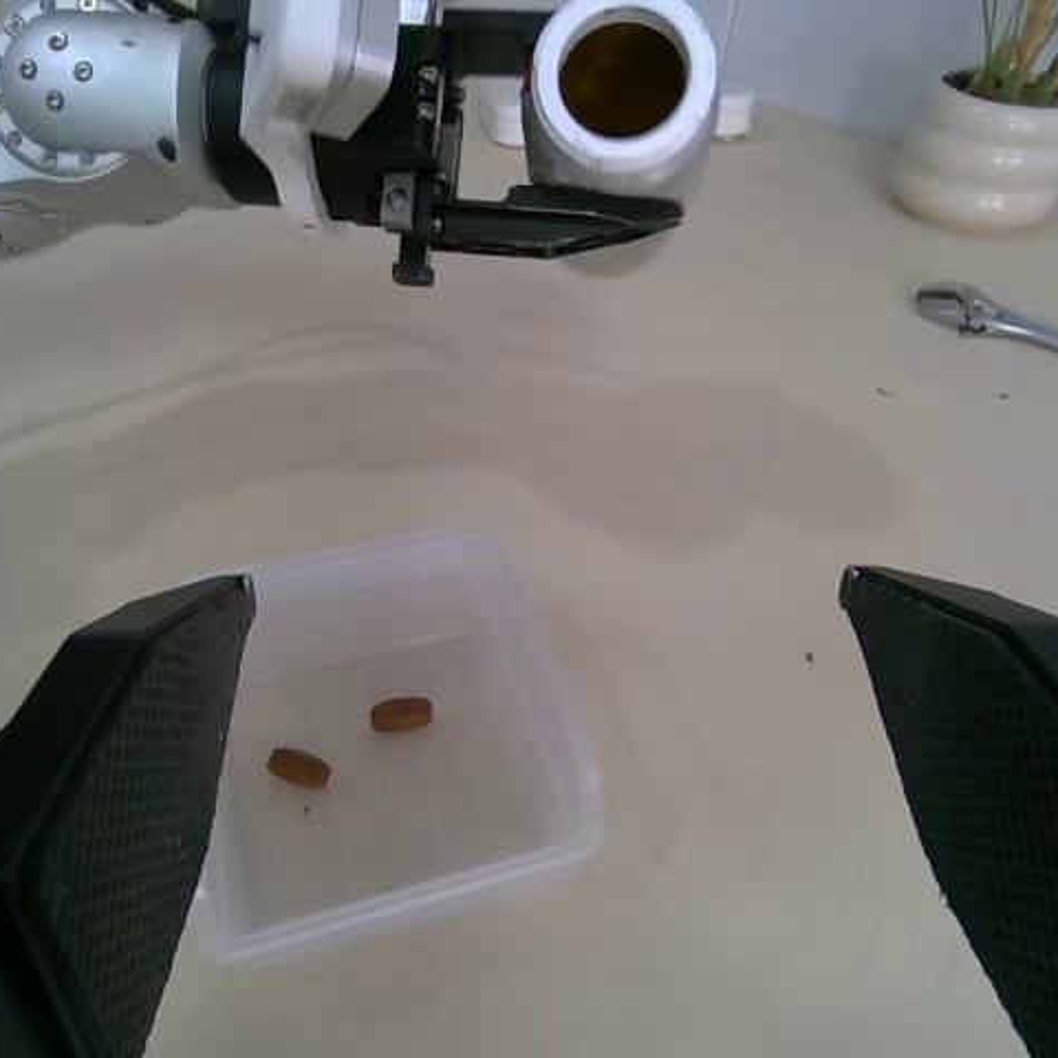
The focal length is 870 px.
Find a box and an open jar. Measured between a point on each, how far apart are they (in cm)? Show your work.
Box: at (389, 739), depth ≈ 25.7 cm
Open jar: at (620, 87), depth ≈ 21.5 cm
Gap in the image plane ≈ 18.4 cm
Depth gap = 25.7 − 21.5 = 4.2 cm
Distance = √(gap in the image plane² + depth gap²) = √(18.4² + 4.2²) = 18.9 cm
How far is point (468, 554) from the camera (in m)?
0.305
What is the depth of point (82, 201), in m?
0.259
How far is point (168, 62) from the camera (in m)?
0.232
